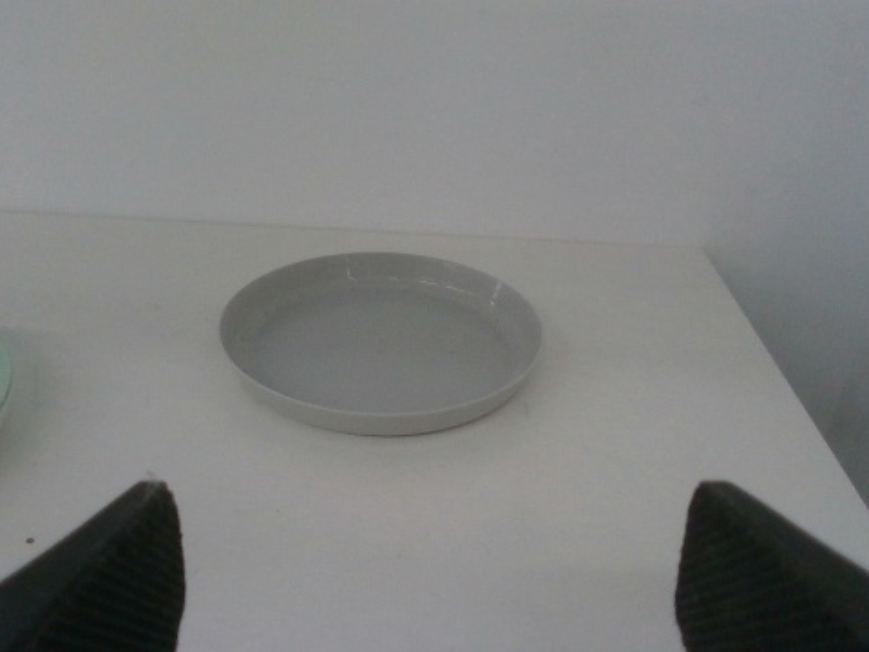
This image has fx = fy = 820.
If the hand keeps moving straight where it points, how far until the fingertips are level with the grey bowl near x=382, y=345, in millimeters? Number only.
342
